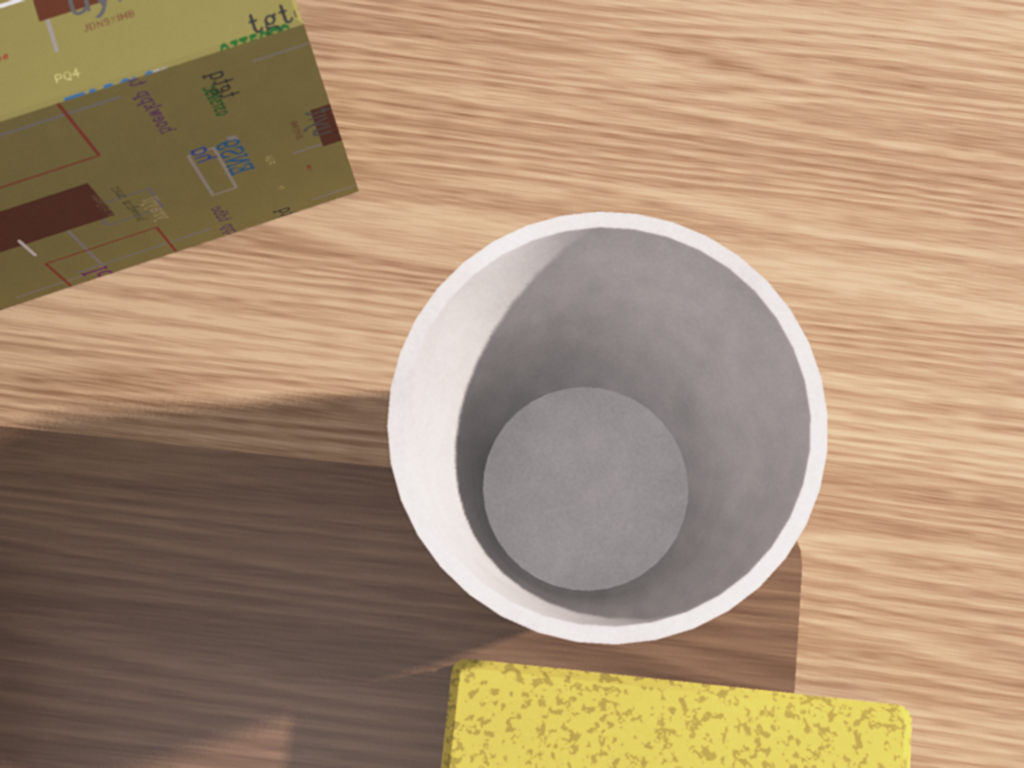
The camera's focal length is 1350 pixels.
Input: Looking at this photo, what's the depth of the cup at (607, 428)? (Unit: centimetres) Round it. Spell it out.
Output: thirty-three centimetres
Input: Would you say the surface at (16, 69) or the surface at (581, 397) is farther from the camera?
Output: the surface at (581, 397)
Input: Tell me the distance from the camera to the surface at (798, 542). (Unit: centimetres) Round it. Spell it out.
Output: thirty-three centimetres
